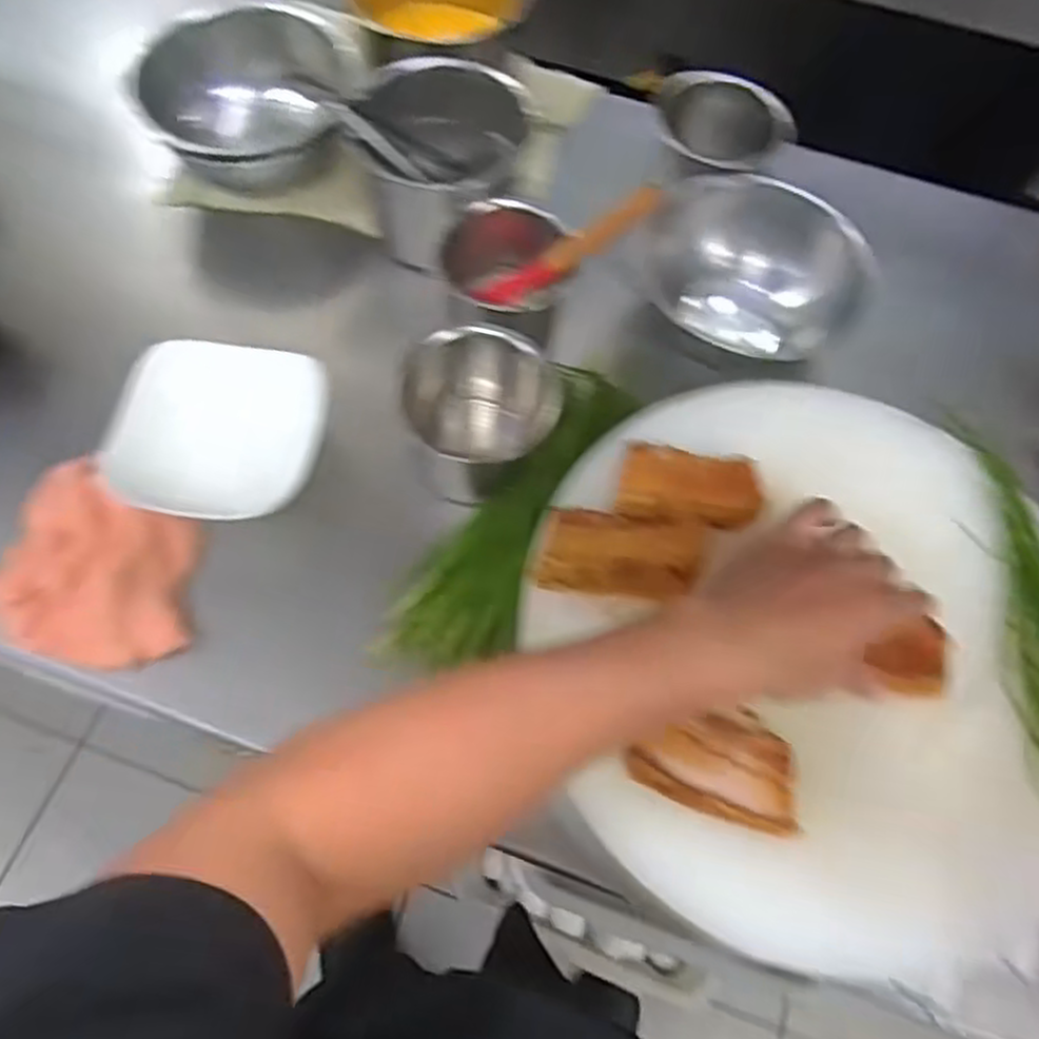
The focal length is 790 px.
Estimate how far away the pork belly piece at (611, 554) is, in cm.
47.3
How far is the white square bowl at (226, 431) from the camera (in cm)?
59.3
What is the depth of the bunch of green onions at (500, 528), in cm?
60.2
